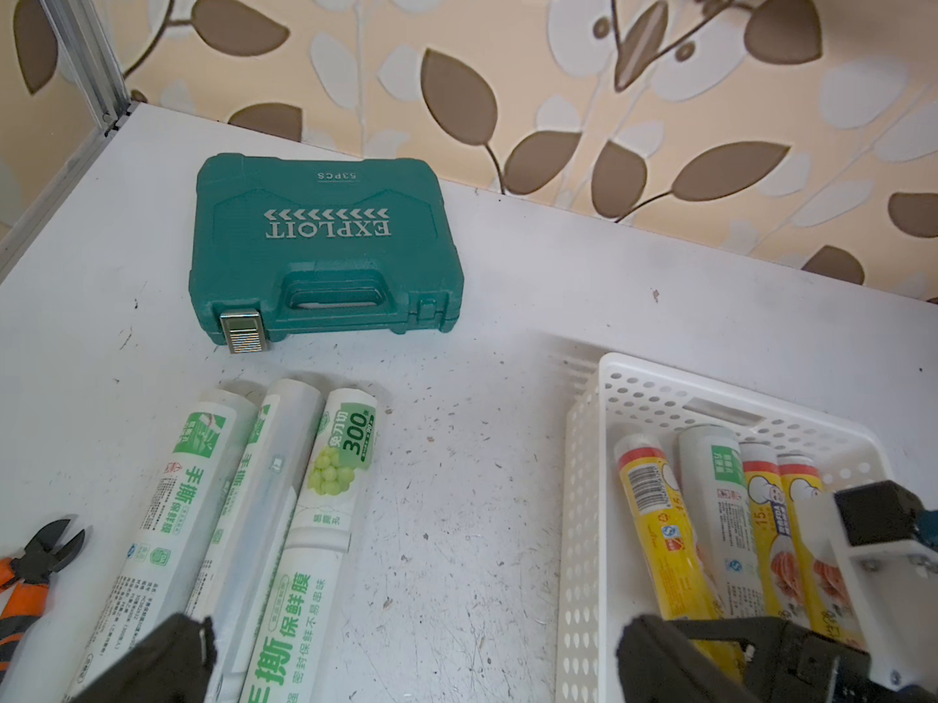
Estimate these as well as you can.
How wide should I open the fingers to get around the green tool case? I'd estimate 23.9 centimeters.
